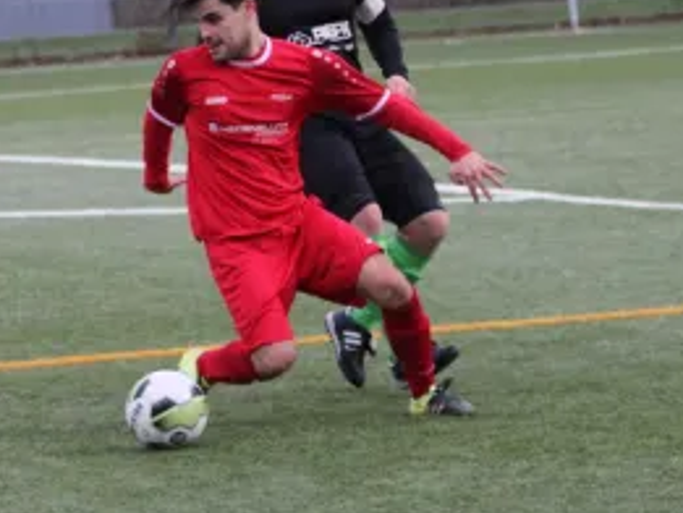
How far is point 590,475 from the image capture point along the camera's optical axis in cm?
1456

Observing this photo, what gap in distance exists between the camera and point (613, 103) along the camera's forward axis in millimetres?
40761

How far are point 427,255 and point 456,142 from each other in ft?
8.02

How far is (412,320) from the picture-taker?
55.7 ft

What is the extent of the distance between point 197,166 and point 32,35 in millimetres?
47359

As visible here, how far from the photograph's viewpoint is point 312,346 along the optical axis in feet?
65.4

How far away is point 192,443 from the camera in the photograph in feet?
53.4

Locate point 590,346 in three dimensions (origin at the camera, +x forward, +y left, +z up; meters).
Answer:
(19.02, -0.83, -0.30)

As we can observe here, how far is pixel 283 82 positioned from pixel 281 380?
1.77 m

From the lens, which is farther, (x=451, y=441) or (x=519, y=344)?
(x=519, y=344)

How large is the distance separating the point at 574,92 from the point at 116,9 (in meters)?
21.6

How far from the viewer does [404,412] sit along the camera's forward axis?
17134 millimetres

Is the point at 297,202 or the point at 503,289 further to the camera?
the point at 503,289

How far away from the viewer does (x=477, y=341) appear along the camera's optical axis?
19.6 m

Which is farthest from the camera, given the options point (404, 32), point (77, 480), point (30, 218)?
point (404, 32)

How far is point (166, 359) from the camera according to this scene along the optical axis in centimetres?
1931

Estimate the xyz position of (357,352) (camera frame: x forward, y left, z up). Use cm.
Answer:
(1822, -5, -31)

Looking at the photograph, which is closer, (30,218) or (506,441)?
(506,441)

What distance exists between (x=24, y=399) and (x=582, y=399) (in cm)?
201

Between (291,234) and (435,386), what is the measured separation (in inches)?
24.7

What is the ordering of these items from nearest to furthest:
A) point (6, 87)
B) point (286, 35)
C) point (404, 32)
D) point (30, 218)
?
1. point (286, 35)
2. point (30, 218)
3. point (6, 87)
4. point (404, 32)

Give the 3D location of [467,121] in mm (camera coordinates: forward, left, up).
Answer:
(38865, -856, 919)

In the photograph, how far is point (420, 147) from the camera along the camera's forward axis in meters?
35.0
